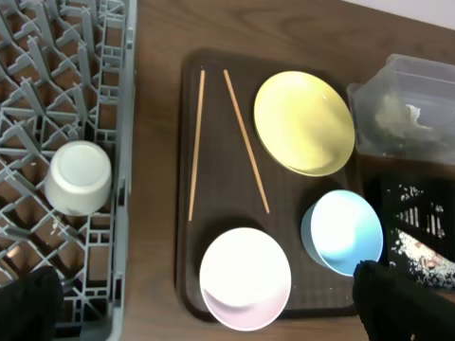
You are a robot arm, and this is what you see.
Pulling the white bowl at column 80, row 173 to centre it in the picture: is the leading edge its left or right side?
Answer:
right
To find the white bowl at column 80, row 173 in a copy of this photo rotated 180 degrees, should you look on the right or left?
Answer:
right
